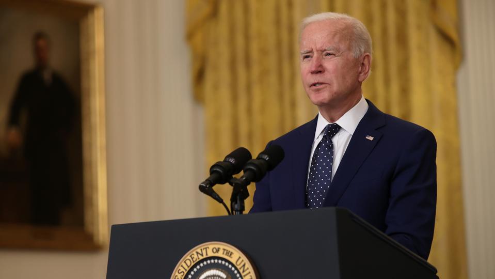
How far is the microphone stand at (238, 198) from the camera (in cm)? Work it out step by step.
Opposite edges: (241, 178), (238, 214)
Actual size parallel to the image plane ≈ 12.3 cm
Size in pixels = √((241 − 238)² + (214 − 178)²) = 36 px
Focal length ≈ 1480 px
Distance = focal length × actual size / size in pixels = 1480 × 12.3 / 36 = 505.7 cm
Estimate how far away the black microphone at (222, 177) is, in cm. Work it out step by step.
Opposite edges: (241, 147), (209, 196)
Actual size parallel to the image plane ≈ 20.4 cm
Size in pixels = √((241 − 209)² + (196 − 147)²) = 59 px
Distance = focal length × actual size / size in pixels = 1480 × 20.4 / 59 = 511.7 cm
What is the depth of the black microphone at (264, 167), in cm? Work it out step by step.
Opposite edges: (242, 181), (281, 147)
Actual size parallel to the image plane ≈ 17.9 cm
Size in pixels = √((281 − 242)² + (181 − 147)²) = 52 px
Distance = focal length × actual size / size in pixels = 1480 × 17.9 / 52 = 509.5 cm
